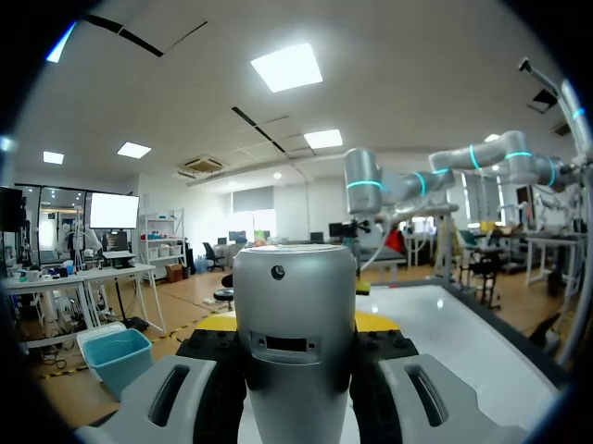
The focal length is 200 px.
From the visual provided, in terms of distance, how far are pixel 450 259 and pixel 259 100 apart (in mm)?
3027

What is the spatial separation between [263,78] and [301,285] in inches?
86.31

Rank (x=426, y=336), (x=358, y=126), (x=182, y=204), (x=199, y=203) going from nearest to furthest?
(x=426, y=336) → (x=358, y=126) → (x=182, y=204) → (x=199, y=203)

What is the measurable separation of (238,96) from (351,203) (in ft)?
7.283

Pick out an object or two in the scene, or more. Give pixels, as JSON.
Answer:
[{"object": "probe", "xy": [294, 342]}]

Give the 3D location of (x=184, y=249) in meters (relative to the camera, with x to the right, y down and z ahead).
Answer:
(-2.932, 0.518, 4.322)

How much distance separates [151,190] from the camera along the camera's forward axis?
374.2 centimetres

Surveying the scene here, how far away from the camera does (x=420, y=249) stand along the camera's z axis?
392.0 centimetres

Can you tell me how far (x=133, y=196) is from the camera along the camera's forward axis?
1539 millimetres

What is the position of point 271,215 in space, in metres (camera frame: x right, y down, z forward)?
(-0.842, -0.384, 5.444)

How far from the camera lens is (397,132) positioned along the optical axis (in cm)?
285.2

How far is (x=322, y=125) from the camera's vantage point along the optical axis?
2.771 m

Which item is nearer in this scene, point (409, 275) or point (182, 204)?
point (409, 275)

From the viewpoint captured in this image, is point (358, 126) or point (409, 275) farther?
point (409, 275)

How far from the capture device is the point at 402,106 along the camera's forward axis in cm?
208.1

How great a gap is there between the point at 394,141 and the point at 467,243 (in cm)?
237.6

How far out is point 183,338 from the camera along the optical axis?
4.874ft

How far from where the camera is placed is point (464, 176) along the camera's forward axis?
4.001 metres
